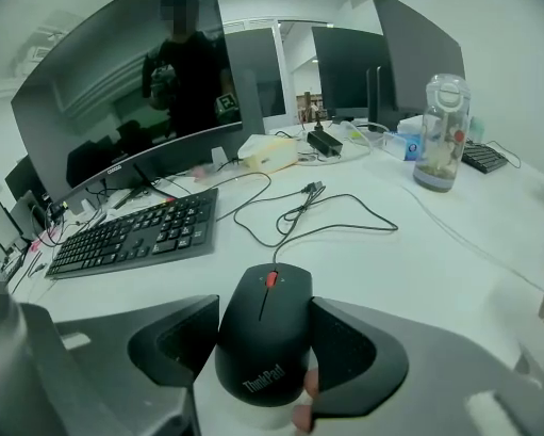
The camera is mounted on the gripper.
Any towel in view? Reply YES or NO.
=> NO
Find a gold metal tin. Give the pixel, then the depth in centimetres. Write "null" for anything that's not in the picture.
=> null
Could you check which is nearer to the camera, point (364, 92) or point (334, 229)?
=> point (334, 229)
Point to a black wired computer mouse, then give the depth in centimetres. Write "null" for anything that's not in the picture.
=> (265, 330), 7.8 centimetres
